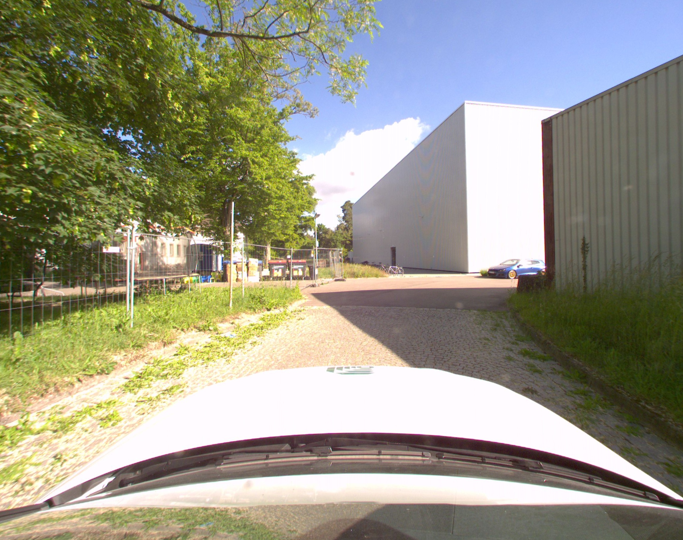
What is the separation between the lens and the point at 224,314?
23.2ft

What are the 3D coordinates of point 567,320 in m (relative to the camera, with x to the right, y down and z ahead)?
(4.14, 0.90, 5.31)

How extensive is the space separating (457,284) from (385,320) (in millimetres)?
9860

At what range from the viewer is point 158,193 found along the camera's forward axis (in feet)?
19.8

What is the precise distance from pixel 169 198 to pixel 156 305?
3470 millimetres

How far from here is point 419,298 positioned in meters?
10.2

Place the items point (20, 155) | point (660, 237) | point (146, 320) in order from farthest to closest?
point (660, 237) > point (146, 320) > point (20, 155)

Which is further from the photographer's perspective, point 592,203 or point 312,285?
point 312,285

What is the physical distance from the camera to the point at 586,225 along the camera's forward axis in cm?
777

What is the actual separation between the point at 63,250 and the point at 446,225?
1061 inches

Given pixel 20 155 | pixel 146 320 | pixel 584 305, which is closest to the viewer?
pixel 20 155

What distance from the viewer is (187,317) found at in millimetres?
6059

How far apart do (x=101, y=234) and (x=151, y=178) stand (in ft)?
4.72

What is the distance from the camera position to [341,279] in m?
18.4

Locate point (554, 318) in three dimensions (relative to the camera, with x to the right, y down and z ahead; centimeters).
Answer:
(402, 90, 549)

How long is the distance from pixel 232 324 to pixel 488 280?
1592cm

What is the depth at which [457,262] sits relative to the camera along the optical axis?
25.9m

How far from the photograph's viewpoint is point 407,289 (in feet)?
42.4

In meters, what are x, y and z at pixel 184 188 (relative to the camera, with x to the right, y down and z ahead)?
(-3.42, -1.76, 6.36)

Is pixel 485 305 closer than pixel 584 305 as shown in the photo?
No

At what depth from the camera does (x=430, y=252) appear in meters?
31.0

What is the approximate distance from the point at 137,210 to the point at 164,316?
7.00 ft

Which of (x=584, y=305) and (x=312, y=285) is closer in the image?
(x=584, y=305)
